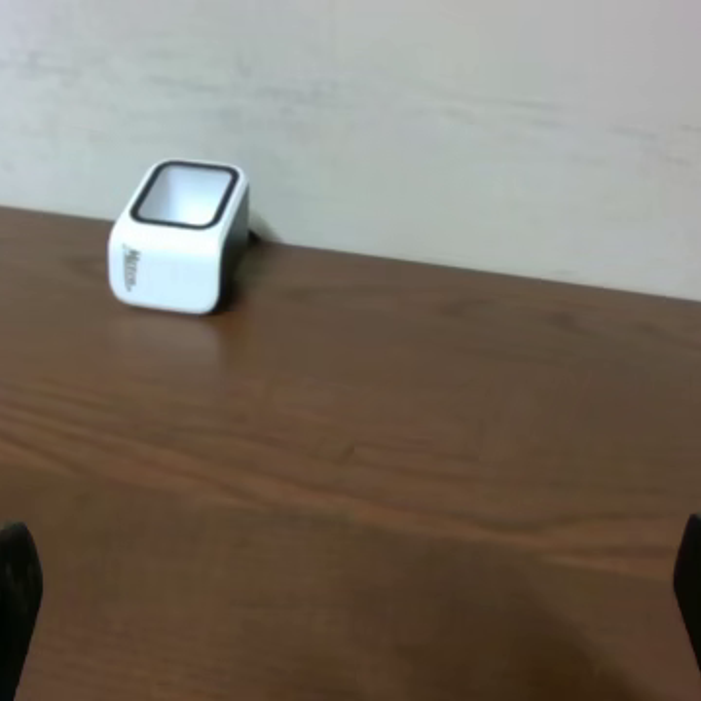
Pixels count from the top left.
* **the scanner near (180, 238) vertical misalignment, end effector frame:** down 4.7cm
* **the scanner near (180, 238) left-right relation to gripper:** left
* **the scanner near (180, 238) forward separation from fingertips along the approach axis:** 37.6cm
